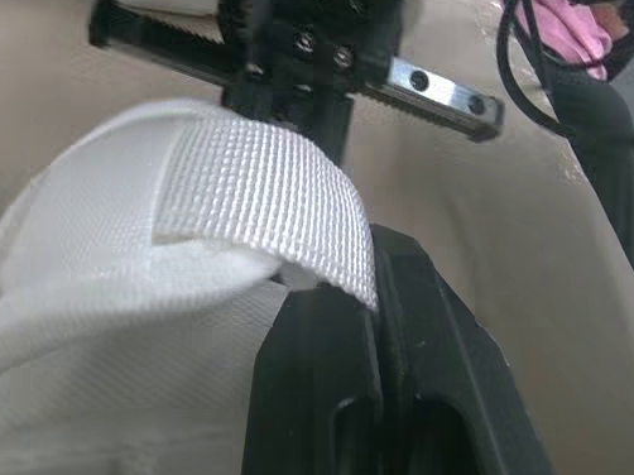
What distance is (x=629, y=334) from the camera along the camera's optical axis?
211 millimetres

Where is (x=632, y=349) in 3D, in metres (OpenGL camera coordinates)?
(0.130, -0.046, -0.207)

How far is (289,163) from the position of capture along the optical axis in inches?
2.77

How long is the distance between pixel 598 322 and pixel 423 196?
90mm

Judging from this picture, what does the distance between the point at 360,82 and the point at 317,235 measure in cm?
7.4

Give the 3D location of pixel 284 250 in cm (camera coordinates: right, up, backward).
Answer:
(-0.4, -0.2, -6.3)

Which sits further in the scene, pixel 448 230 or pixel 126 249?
pixel 448 230

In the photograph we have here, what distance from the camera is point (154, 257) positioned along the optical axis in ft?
0.20

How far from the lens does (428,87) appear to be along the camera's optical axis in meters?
0.14

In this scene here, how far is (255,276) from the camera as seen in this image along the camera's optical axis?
6.4 centimetres

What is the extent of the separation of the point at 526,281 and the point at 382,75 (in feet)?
0.42

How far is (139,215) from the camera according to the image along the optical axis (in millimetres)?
62

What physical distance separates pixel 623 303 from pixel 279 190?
21.3cm

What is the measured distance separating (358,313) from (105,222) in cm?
3.5

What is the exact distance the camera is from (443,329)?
0.211 ft

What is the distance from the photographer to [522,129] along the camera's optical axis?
28.7cm

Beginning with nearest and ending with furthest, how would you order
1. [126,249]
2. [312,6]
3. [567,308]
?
1. [126,249]
2. [312,6]
3. [567,308]

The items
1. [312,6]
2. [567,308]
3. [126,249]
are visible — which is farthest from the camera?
[567,308]

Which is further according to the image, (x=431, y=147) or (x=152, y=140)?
(x=431, y=147)

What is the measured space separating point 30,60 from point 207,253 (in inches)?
7.51

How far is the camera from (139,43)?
14.2 cm

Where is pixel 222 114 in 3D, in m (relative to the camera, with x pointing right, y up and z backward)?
(-0.014, 0.019, -0.075)

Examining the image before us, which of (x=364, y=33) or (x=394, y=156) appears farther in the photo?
(x=394, y=156)
